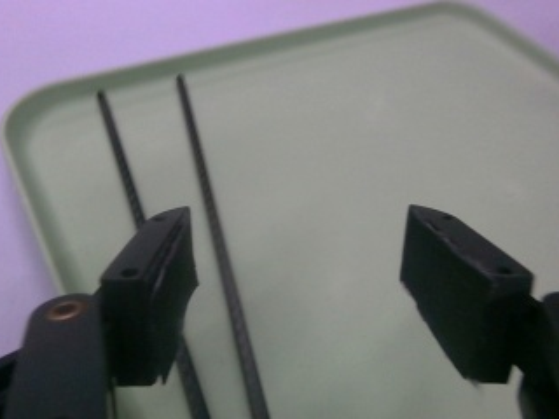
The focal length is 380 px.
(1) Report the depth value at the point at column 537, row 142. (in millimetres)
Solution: 260 mm.
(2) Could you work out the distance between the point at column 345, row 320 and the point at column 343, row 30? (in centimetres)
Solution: 21.8 cm.
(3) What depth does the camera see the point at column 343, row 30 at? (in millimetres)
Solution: 282 mm.
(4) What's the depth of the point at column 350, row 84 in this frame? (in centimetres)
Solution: 25.3 cm.
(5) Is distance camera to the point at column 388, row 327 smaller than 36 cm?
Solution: Yes.
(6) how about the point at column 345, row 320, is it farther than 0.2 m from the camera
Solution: No.
